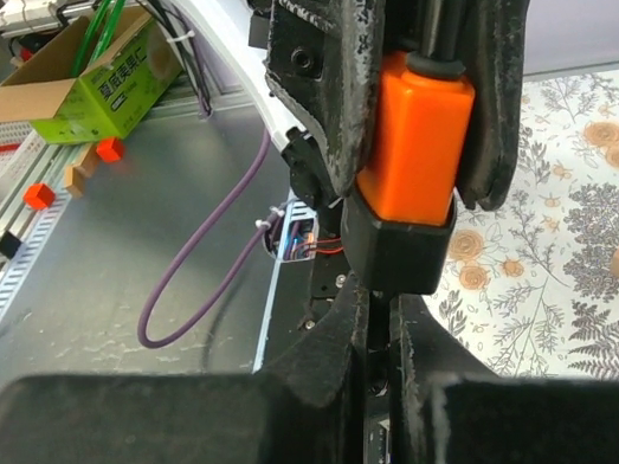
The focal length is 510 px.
Which one's nearer, the surface at 308,71 or the surface at 465,185? Answer in a sentence. Of the surface at 308,71 and the surface at 465,185, the shallower in depth is the surface at 465,185.
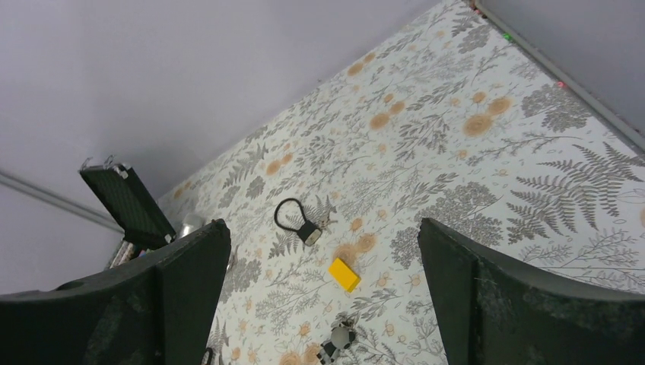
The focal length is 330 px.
Which one's nearer, the surface at 551,182 or the surface at 530,20? Answer in a sentence. Of the surface at 551,182 and the surface at 530,20, the shallower in depth is the surface at 551,182.
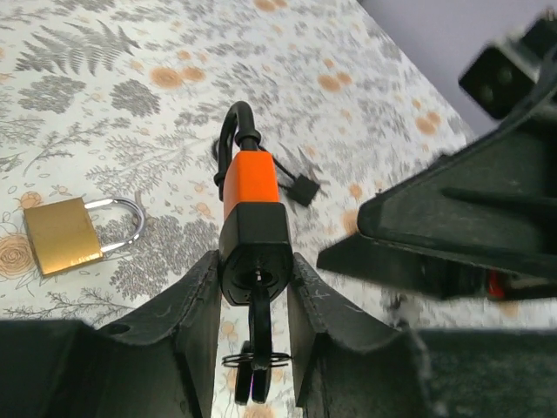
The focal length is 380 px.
Which one's nearer, the surface at 88,152 or the surface at 211,92? Answer in a sentence. Of the surface at 88,152 and the surface at 211,92, the shallower in depth is the surface at 88,152.
